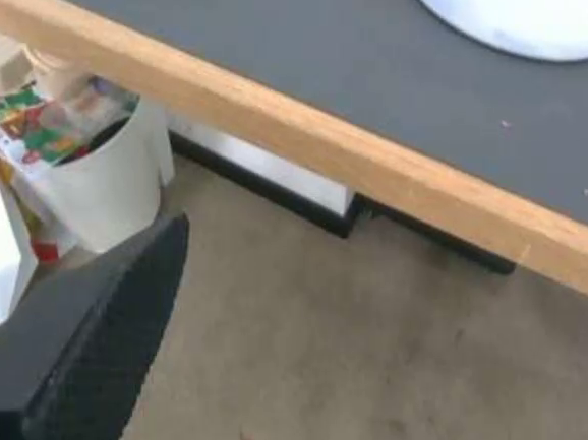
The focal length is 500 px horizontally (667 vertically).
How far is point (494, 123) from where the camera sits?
295 millimetres

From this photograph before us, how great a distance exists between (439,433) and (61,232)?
975 millimetres

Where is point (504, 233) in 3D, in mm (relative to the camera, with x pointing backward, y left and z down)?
(-252, -112, 5)

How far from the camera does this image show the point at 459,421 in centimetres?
103.0

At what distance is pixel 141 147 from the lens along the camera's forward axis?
46.07 inches

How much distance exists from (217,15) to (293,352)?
32.91 inches

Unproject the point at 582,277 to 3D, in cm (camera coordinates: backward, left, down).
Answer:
(-24.0, -15.0, 2.3)

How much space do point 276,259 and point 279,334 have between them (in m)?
0.174

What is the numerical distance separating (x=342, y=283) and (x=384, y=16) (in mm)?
895

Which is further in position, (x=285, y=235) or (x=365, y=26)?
(x=285, y=235)

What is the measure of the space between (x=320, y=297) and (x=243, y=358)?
0.718 feet

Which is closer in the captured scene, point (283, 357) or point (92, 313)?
point (92, 313)

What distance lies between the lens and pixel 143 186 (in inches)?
48.48

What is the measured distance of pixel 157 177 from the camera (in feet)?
4.315

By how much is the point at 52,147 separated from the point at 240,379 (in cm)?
50.2

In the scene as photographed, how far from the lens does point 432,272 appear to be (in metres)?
1.260

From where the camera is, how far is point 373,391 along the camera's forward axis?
1067mm

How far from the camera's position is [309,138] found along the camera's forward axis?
11.26 inches

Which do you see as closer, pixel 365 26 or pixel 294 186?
pixel 365 26

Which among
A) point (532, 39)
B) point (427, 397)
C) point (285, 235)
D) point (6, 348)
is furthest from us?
point (285, 235)

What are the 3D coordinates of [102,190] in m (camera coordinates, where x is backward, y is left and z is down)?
(-1.110, 0.404, -0.047)

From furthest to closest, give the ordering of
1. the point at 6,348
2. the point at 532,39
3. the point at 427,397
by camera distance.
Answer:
1. the point at 427,397
2. the point at 532,39
3. the point at 6,348

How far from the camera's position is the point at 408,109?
29.9 cm
